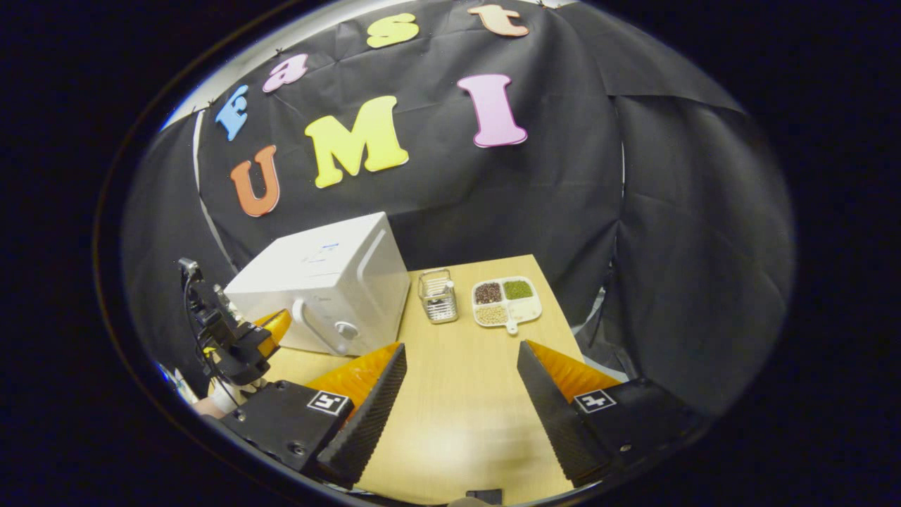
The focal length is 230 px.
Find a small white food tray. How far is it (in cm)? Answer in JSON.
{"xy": [498, 312], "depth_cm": 51.3}
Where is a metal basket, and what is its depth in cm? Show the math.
Location: (436, 284)
Edges: (420, 298), (454, 293)
Size in pixels = √((454 - 420)² + (298 - 293)²) = 34 px
Physical size ≈ 7.6 cm
Depth = focal length × physical size / size in pixels = 230 × 7.6 / 34 = 51.4 cm
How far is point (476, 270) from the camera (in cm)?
70.0
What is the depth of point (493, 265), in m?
0.705
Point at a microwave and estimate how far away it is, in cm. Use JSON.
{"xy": [326, 273], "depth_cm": 33.1}
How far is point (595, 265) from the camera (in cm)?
83.3
